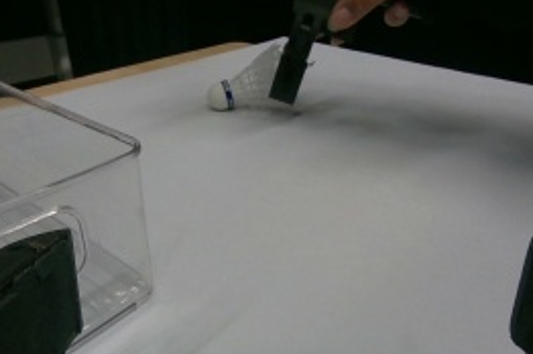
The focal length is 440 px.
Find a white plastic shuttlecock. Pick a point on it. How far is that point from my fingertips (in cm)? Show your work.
Where the fingertips would meet: at (292, 261), depth ≈ 11.4 cm
White plastic shuttlecock: at (241, 92), depth ≈ 43.9 cm
Ahead = object depth - fingertip depth = 43.9 - 11.4 = 32.5 cm
Right of the fingertips ≈ -2.3 cm
Down from the fingertips ≈ -14.6 cm
Total distance = √(ahead² + right² + down²) = √(32.5² + (-2.3)² + (-14.6)²) = 35.7 cm
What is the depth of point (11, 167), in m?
0.271
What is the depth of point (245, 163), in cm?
34.0
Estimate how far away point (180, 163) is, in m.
0.336
